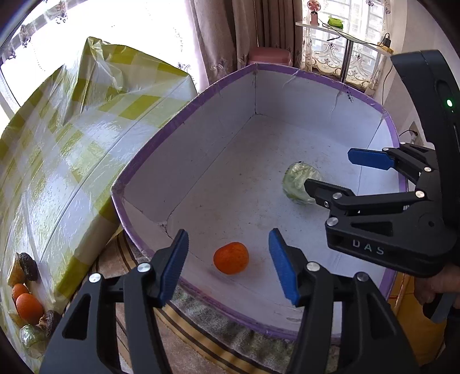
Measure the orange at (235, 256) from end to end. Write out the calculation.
True size ≈ 4.0 cm
Opposite edges: (215, 267), (248, 251)
Size in pixels = √((248 - 215)² + (267 - 251)²) = 37 px
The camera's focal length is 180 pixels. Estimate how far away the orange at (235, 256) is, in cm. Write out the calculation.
Depth = focal length · true size / size in pixels = 180 · 4.0 / 37 = 19.5 cm
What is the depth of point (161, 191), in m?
0.21
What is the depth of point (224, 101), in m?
0.24
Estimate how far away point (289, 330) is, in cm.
7.4
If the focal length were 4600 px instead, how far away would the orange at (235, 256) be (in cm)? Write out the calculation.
Depth = focal length · true size / size in pixels = 4600 · 4.0 / 37 = 497.3 cm
